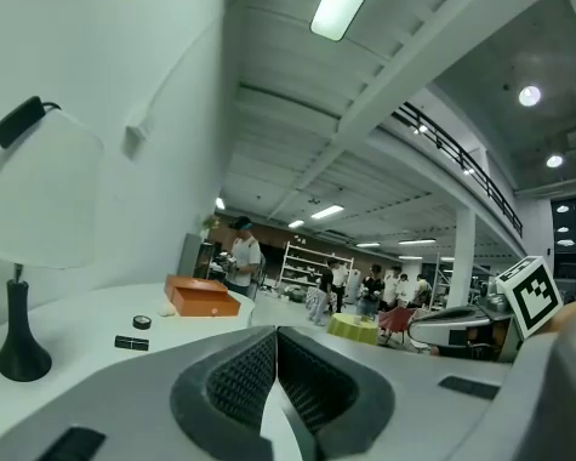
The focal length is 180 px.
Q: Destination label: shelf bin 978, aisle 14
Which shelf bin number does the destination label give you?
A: Bin 978
Q: Looking at this photo, what's the depth of the spot located at column 142, row 320, in millimeters? A rough figure will do.
A: 360 mm.
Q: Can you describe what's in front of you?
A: A gripper with black textured fingers is over a white table with a lamp, an orange box and a few small dark items, in a large workshop-like room with people in the background.
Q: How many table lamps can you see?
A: One
Q: What's the depth of the box located at column 204, row 295 in this frame, in millimeters? A rough figure will do.
A: The depth is 696 mm.
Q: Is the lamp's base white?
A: No, it's black
